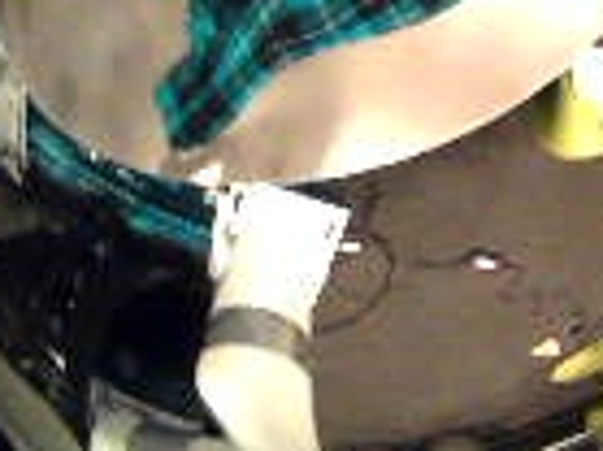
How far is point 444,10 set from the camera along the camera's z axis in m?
0.190

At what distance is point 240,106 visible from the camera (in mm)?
264

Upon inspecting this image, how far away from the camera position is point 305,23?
0.698ft

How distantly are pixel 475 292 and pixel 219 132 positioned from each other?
1.457m

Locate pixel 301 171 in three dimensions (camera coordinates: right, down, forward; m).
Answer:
(-0.001, -0.046, 0.301)

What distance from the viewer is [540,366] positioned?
1.843m

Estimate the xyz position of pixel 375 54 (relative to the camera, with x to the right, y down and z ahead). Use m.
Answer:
(0.048, -0.130, 0.231)

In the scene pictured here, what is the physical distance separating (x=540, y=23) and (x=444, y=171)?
943 millimetres

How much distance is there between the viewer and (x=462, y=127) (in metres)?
0.254

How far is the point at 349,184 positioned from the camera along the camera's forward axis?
45.71 inches

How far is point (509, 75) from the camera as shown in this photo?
0.217 metres

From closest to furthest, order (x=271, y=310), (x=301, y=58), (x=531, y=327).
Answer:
(x=301, y=58) < (x=271, y=310) < (x=531, y=327)

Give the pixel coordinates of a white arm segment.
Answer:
[249, 366]

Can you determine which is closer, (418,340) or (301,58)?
(301,58)

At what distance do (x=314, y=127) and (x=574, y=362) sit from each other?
2572mm

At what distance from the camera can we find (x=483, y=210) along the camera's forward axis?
1149 millimetres

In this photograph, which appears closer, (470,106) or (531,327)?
(470,106)

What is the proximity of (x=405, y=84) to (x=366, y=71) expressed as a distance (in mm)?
34
